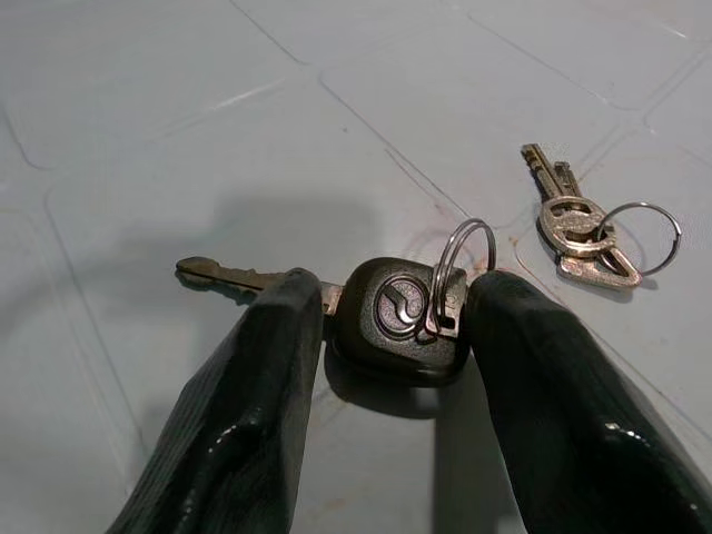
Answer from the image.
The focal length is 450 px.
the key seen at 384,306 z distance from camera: 10.2 centimeters
